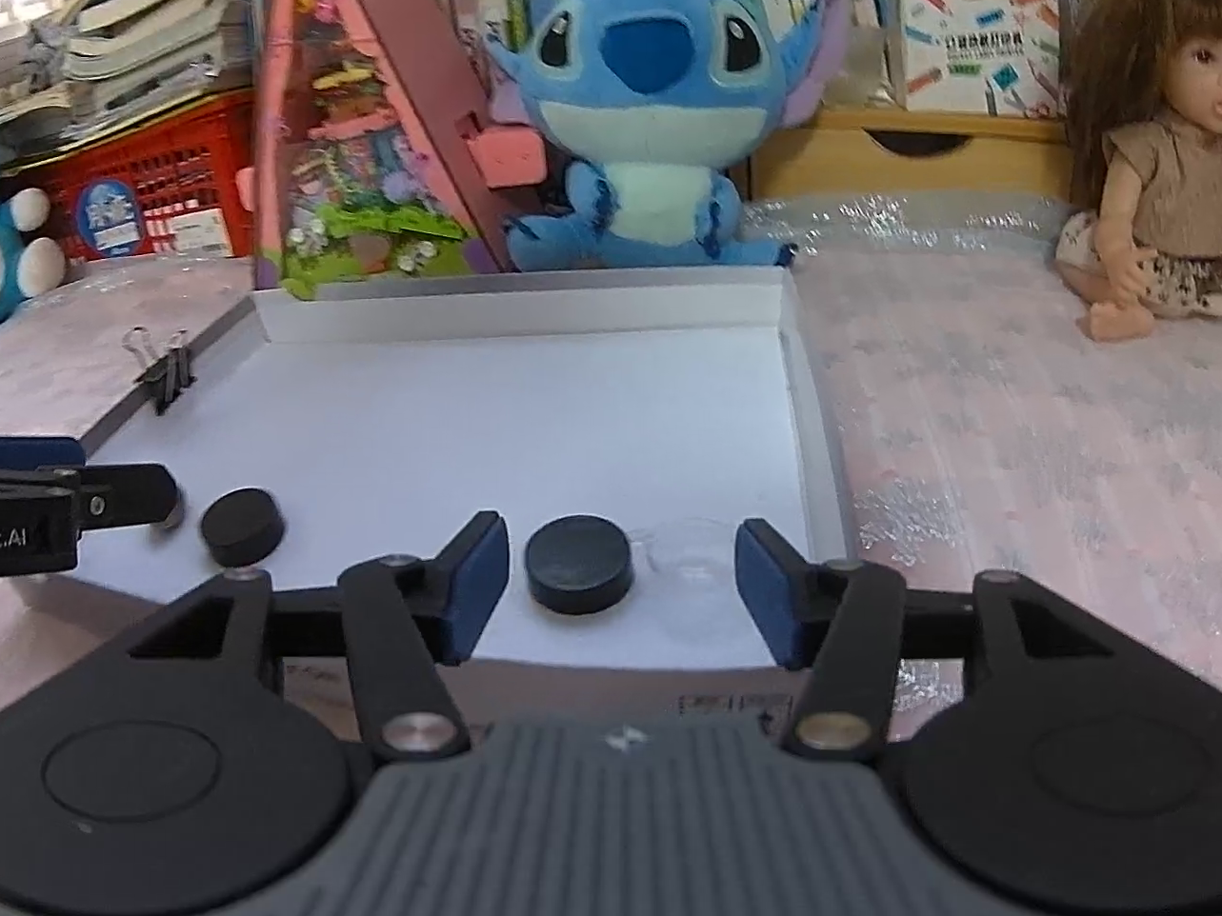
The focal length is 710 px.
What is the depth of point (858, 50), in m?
0.436
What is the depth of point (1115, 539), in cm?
20.1
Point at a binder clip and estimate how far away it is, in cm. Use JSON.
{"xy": [169, 376], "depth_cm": 29.7}
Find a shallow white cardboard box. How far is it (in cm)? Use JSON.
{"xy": [655, 402], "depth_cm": 30.2}
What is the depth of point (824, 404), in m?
0.243
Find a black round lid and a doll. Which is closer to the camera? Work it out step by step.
Black round lid: at (576, 557), depth ≈ 21.0 cm
Doll: at (1190, 109), depth ≈ 29.5 cm
Depths: 21.0 < 29.5
Closer: black round lid
